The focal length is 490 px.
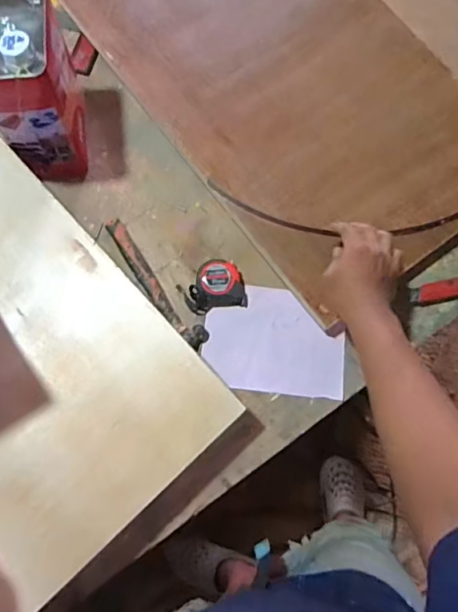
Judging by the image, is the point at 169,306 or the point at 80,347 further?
the point at 169,306

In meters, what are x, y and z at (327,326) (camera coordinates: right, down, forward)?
(0.145, 0.029, 0.737)

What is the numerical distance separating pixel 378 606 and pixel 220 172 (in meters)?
0.621

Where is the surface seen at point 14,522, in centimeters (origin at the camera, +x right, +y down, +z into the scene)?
(-26.0, 26.0, 59.2)

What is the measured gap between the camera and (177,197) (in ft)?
2.656

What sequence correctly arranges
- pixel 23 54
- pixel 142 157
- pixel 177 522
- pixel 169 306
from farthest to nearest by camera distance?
pixel 142 157, pixel 169 306, pixel 177 522, pixel 23 54

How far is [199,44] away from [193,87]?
93 millimetres

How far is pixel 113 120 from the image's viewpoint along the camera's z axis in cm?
84.5

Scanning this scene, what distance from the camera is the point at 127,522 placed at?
59.5cm

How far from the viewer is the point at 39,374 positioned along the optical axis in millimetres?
633

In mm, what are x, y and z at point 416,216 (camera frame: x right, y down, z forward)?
(297, -142, 785)

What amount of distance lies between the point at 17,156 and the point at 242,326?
1.395 ft

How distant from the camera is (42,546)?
0.588 m

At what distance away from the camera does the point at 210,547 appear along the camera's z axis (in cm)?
140.4

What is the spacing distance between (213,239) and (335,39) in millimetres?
447

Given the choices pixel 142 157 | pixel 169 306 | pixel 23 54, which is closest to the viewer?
pixel 23 54

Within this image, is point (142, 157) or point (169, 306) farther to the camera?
point (142, 157)

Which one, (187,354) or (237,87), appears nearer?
(187,354)

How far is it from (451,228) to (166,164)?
18.65 inches

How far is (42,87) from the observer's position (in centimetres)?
63.4

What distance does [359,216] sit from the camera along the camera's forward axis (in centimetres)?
77.4

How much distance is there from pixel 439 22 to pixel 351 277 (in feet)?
6.070

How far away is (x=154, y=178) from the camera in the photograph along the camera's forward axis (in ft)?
2.680
